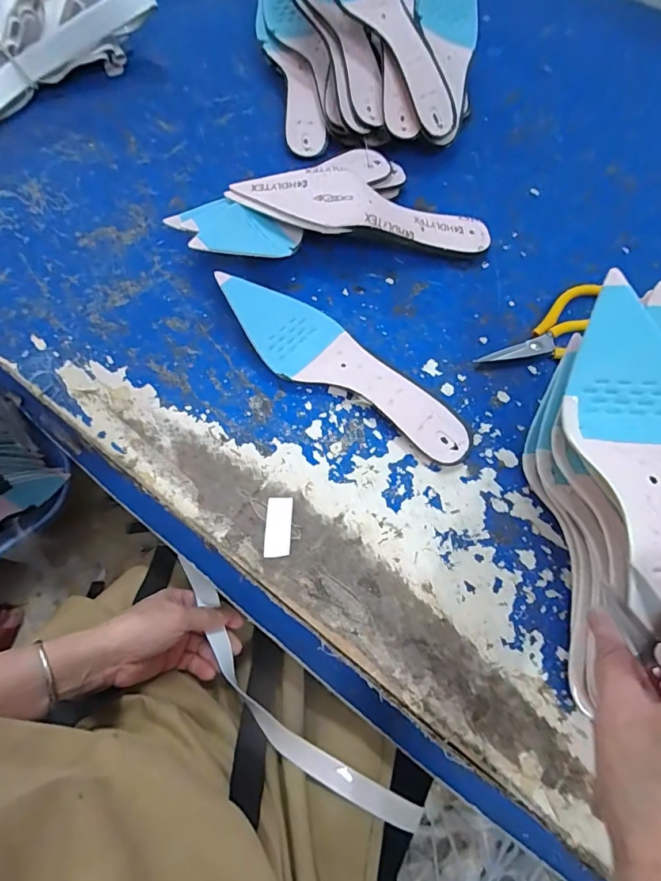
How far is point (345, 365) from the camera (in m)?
0.372
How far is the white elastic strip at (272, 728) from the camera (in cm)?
40.8
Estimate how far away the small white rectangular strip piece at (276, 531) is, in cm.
35.7
